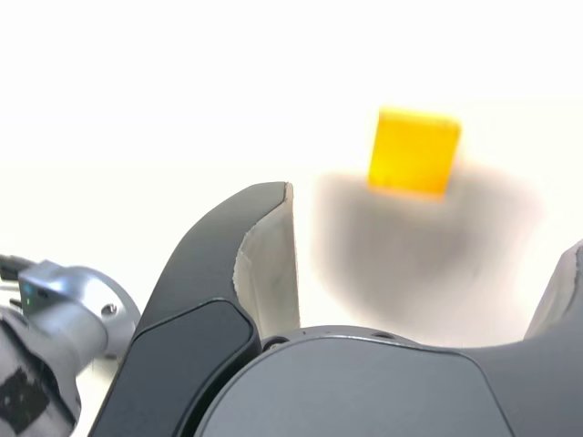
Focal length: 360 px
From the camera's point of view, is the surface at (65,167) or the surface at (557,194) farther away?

surface at (65,167)

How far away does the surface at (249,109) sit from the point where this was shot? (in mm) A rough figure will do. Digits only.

236

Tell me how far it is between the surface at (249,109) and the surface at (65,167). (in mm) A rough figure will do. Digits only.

171

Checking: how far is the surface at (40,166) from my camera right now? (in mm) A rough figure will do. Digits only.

297

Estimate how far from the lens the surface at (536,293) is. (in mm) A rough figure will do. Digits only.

235

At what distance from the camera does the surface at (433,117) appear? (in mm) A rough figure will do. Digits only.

210

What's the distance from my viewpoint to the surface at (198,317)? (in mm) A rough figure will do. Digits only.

70

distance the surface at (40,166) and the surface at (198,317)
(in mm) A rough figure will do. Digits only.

303

